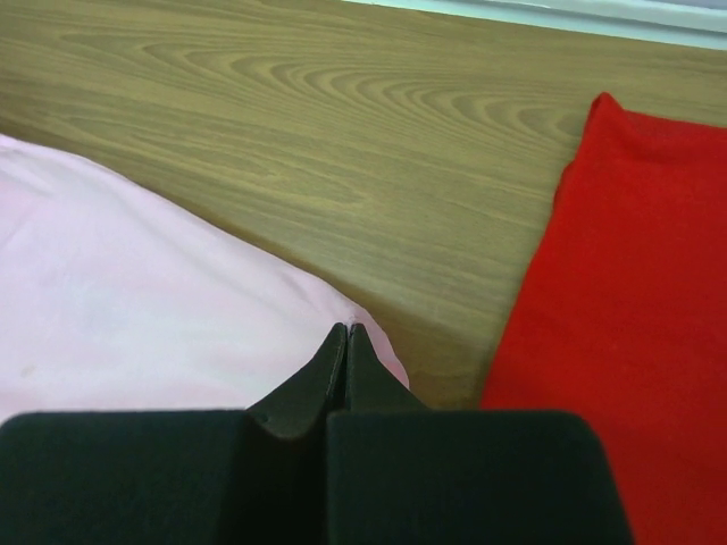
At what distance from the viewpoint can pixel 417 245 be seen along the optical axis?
0.883 feet

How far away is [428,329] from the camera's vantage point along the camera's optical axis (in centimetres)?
25.8

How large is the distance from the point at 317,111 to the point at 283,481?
29.1 cm

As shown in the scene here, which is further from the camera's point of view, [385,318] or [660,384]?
[385,318]

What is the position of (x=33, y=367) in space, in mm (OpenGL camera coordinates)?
(-232, -64, -307)

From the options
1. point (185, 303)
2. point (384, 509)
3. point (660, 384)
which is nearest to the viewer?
point (384, 509)

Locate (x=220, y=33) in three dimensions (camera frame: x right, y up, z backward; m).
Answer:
(-0.114, 0.189, -0.345)

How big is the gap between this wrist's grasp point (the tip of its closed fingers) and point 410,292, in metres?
0.120

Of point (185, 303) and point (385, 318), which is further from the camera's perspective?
point (185, 303)

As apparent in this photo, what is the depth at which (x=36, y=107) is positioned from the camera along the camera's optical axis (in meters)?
0.386

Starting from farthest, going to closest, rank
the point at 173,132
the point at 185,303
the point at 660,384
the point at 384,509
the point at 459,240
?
the point at 173,132 > the point at 185,303 > the point at 459,240 > the point at 660,384 > the point at 384,509

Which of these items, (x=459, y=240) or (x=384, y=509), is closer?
(x=384, y=509)

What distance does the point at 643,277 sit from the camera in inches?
8.14

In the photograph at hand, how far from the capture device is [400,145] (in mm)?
285

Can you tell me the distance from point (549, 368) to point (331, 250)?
14.4cm

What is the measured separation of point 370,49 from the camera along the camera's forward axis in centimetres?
30.5

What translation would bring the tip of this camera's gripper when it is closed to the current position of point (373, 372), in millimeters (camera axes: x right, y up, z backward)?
(8, -3, 48)

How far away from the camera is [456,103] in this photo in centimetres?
28.0

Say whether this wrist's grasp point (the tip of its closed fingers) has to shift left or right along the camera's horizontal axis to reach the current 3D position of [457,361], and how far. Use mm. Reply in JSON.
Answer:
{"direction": "right", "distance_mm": 57}

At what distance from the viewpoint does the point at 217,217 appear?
1.023 feet

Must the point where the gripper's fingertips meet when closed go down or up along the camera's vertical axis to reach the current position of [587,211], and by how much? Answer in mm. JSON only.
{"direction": "up", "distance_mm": 51}

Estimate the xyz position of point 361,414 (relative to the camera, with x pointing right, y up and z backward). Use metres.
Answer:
(0.000, -0.011, -0.034)

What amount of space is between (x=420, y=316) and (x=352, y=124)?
13.6cm

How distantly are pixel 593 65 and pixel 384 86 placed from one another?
127mm

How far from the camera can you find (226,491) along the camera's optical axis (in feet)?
0.113

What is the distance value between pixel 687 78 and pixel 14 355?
46.5 centimetres

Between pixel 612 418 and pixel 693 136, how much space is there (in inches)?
5.48
